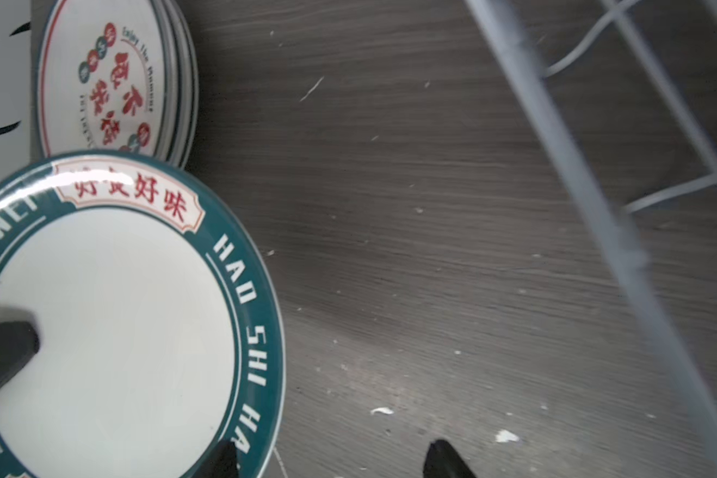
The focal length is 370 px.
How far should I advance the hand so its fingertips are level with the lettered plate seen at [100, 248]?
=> ~9.6 centimetres.
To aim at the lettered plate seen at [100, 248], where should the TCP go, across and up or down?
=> 11.6 centimetres to the left, 0.8 centimetres up.
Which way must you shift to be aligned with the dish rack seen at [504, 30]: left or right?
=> Right.
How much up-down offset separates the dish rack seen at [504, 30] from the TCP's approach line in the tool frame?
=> 9.8 centimetres up.
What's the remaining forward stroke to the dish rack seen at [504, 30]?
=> ~16.4 centimetres.
